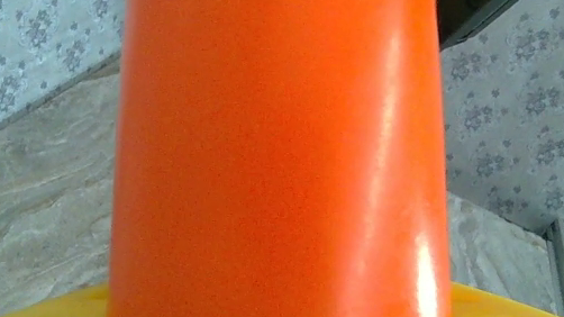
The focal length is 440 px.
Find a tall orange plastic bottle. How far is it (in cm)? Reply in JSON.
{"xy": [280, 246], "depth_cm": 5.1}
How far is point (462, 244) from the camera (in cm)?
59.4
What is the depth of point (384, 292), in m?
0.053
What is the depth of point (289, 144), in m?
0.051
